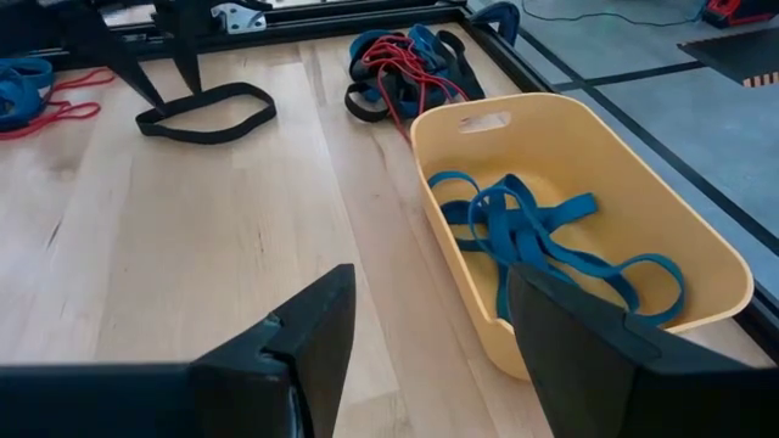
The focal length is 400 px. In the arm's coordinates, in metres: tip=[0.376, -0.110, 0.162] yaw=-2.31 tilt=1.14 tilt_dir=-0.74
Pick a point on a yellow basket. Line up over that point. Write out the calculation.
Yellow basket: at (682, 263)
Where the gripper would land: below the image
Gap right in the image ≈ 0.173 m
Gap up in the image ≈ 0.088 m
Image right, in the arm's axes = (cos(yaw), sin(yaw)) = (cos(-2.31), sin(-2.31)) = (-0.674, -0.739)
Image up, in the arm's axes = (-sin(yaw), cos(yaw)) = (0.739, -0.674)
Move = gap right × image right + gap up × image up = 0.173 × (-0.674, -0.739) + 0.088 × (0.739, -0.674) = (-0.052, -0.187) m
New position = tip + move = (0.376, -0.110) + (-0.052, -0.187) = (0.324, -0.297) m
Distance to move = √((-0.052)² + (-0.187)²) = 0.194 m
Already lined up (within 0.02 m)? 0.194 ≥ 0.02, so no
